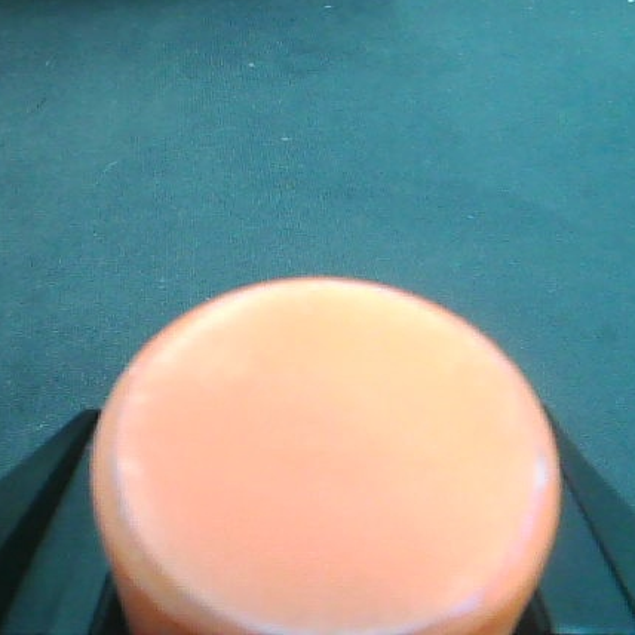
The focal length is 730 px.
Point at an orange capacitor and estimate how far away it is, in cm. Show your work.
Position in the image: (327, 459)
Edges: (92, 456), (558, 456)
Size in the image = 558 − 92 = 466 px
Physical size ≈ 5.0 cm
Depth = focal length × physical size / size in the image = 730 × 5.0 / 466 = 7.8 cm
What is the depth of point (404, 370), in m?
0.09
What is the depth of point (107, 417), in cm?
8.3
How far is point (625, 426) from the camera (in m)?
0.43
